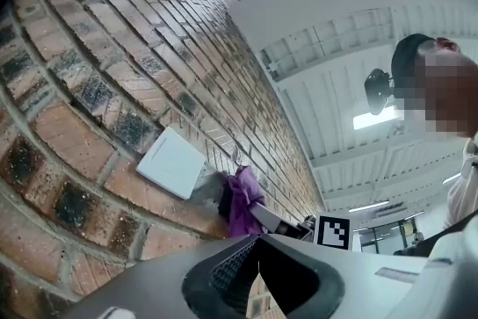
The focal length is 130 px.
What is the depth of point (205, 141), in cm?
26.9
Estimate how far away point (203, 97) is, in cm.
29.2
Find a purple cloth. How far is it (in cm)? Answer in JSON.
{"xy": [243, 184], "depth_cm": 25.4}
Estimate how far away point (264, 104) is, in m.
0.691
